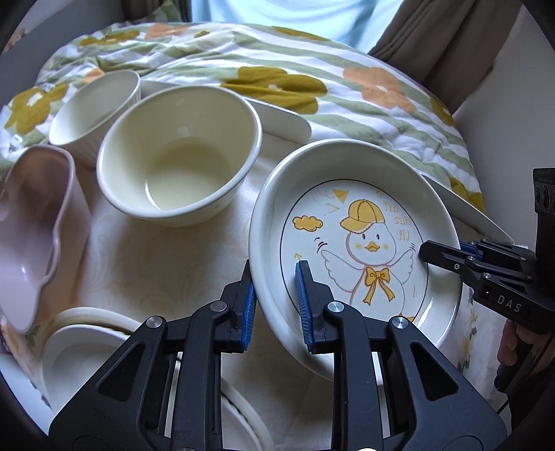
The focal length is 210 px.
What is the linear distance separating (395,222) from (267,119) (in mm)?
143

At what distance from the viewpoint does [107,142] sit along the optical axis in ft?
0.36

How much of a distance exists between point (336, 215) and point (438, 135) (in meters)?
0.76

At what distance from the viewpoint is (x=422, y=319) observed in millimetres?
119

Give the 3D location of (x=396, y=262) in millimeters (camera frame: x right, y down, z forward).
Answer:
(92, 38, 145)

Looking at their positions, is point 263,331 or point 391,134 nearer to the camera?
point 263,331

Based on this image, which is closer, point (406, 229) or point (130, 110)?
point (130, 110)

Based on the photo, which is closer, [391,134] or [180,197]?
[180,197]

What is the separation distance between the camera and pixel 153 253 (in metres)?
0.14

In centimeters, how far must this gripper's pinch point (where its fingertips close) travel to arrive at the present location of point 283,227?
2.7

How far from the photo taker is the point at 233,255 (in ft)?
0.49

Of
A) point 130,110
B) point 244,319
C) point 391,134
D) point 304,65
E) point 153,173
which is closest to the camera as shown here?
point 244,319

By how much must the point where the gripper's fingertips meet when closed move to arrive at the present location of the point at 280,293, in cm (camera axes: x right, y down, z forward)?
(0.1, 1.2, -1.3)

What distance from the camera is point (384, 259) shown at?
0.14m

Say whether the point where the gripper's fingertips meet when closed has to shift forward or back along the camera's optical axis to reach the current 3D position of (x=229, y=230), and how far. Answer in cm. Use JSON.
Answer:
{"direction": "forward", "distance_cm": 2.6}

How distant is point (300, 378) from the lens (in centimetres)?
11.9

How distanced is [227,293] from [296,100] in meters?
0.52

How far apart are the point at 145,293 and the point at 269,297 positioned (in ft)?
0.33

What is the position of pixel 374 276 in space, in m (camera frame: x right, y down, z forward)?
(0.068, 0.045, 0.136)

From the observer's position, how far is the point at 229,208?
0.537 ft

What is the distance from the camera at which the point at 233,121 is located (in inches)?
5.64

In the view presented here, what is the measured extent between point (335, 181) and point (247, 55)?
668 millimetres

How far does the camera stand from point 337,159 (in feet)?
0.52

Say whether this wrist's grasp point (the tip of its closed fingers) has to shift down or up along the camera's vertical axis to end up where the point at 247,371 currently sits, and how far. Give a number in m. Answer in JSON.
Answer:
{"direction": "down", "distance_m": 0.073}

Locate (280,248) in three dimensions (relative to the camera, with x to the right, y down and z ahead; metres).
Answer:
(0.001, 0.022, 0.133)

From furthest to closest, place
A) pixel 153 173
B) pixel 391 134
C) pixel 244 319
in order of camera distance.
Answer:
pixel 391 134 → pixel 153 173 → pixel 244 319

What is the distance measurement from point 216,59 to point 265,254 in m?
0.70
